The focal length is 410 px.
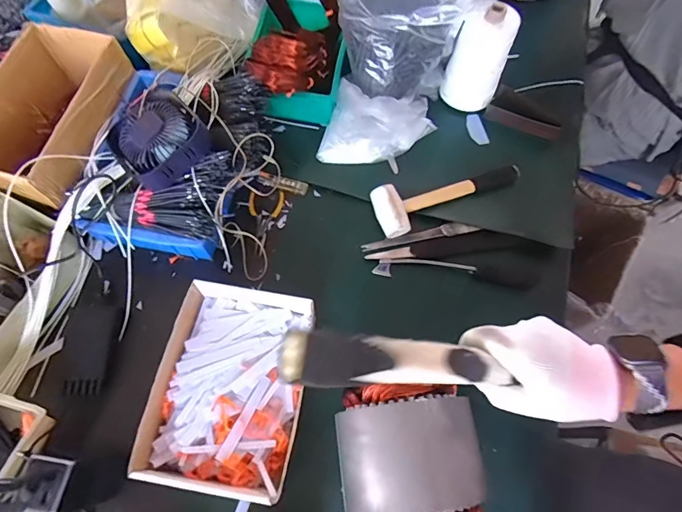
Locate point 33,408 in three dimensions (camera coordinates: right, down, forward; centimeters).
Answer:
(-38.2, 18.9, 51.4)

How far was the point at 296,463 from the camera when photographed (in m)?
0.535

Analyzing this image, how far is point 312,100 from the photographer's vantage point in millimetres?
707

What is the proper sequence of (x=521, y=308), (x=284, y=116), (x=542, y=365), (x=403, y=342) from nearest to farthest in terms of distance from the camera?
(x=403, y=342) → (x=542, y=365) → (x=521, y=308) → (x=284, y=116)

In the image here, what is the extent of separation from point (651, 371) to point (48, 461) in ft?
1.898

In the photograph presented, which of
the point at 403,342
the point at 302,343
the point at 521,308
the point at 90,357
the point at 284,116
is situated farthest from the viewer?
the point at 284,116

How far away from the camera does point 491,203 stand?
700 millimetres

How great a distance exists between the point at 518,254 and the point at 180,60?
65.5cm

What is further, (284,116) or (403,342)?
(284,116)

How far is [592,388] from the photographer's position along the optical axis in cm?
35.8

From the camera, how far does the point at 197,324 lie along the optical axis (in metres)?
0.569

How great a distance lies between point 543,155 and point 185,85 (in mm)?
654

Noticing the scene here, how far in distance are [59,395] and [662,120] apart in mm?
1342

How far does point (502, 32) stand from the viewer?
2.143 ft

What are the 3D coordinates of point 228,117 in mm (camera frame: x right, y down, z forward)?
(-173, -212, 636)

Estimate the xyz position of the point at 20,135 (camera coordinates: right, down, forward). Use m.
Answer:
(-0.490, -0.185, 0.633)

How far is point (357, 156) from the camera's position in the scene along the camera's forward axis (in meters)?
0.712

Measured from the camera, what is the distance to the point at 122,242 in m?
0.584

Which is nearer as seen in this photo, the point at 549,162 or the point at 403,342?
the point at 403,342

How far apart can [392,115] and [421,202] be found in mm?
152

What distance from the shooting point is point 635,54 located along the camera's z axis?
906mm

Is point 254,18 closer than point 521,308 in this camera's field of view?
No

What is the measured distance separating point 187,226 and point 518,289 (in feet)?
1.671
